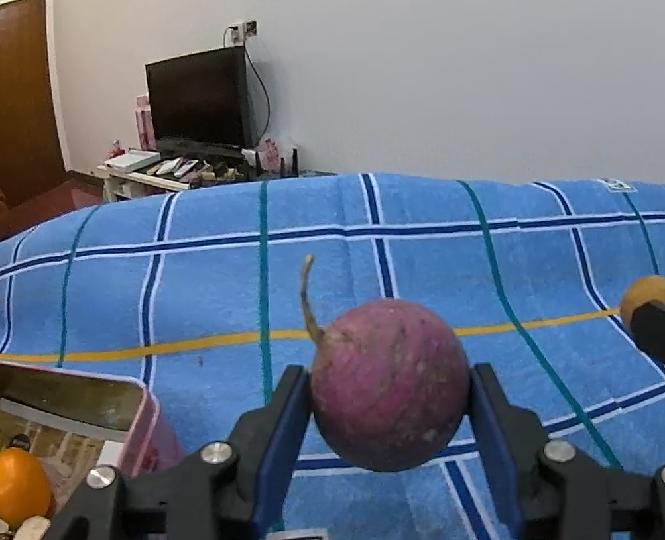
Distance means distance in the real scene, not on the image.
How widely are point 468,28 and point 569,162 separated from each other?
51.9cm

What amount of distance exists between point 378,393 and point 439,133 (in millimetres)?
1299

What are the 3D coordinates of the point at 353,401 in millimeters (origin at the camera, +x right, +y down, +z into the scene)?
(5, 32, 96)

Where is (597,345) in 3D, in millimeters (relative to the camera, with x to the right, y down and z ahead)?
(164, 48, 211)

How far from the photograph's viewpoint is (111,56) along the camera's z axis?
2255mm

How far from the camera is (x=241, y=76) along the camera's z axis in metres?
1.481

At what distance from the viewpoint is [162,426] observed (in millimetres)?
155

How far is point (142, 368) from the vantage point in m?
0.223

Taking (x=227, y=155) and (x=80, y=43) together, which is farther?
(x=80, y=43)

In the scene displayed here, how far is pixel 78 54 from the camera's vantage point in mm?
2576

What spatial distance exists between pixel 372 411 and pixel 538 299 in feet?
0.678

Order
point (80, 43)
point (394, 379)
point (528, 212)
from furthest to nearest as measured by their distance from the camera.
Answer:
point (80, 43), point (528, 212), point (394, 379)

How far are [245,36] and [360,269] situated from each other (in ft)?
5.445

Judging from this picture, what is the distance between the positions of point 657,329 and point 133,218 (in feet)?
1.071

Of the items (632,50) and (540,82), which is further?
(540,82)

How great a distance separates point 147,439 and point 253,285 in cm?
12.9

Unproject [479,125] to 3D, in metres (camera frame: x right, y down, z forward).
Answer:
(0.453, -0.461, 1.160)

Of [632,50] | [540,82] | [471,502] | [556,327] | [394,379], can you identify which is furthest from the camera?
[540,82]

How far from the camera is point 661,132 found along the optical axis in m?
0.813

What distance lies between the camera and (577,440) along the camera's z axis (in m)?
0.159

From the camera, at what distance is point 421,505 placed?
0.145m

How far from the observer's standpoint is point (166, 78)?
5.683ft

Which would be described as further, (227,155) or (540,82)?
(227,155)
